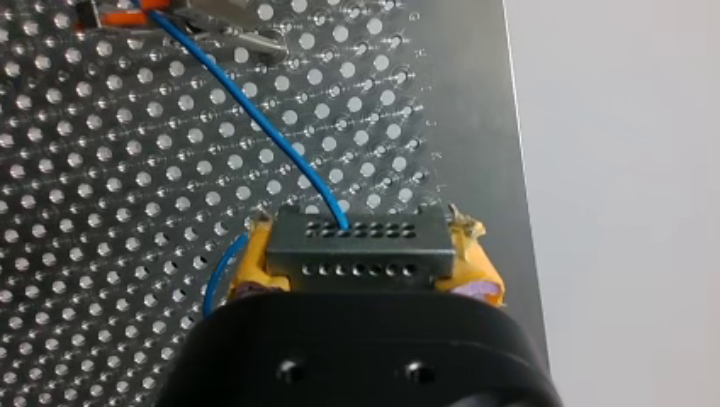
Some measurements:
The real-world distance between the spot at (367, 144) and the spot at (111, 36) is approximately 16.6 centimetres.
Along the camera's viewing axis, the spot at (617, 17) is 29.5 centimetres out.
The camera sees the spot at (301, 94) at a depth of 30.7 centimetres.
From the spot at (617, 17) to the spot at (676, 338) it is 21.2 centimetres.
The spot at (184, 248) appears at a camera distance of 33.8 centimetres.
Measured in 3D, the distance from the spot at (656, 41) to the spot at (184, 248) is 31.7 centimetres.
